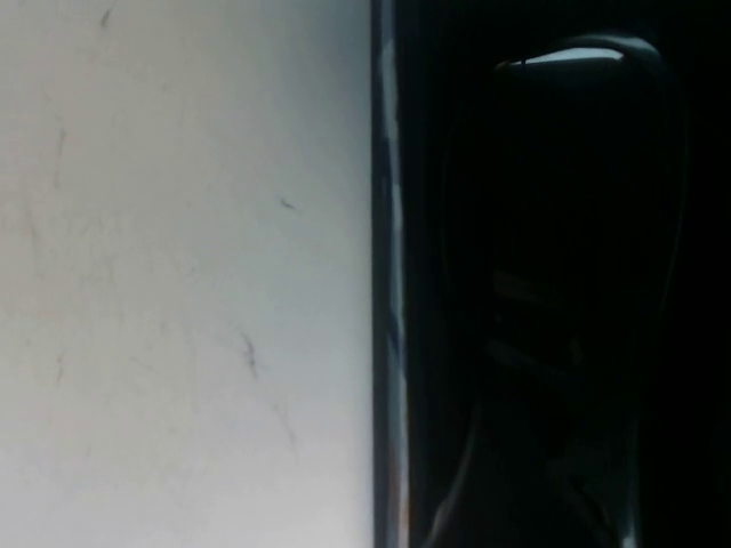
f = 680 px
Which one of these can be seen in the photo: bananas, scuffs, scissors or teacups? Scuffs
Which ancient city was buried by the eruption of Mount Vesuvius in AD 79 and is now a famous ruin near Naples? Pompeii
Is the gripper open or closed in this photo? It can't be told, because no gripper fingers can be clearly made out.
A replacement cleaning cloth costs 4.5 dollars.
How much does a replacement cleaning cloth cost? It costs 4.5 dollars.
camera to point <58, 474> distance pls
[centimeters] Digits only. 15.2
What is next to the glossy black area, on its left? A pale, flat surface is next to it on the left.
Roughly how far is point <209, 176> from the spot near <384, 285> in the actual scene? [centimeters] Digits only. 4.3
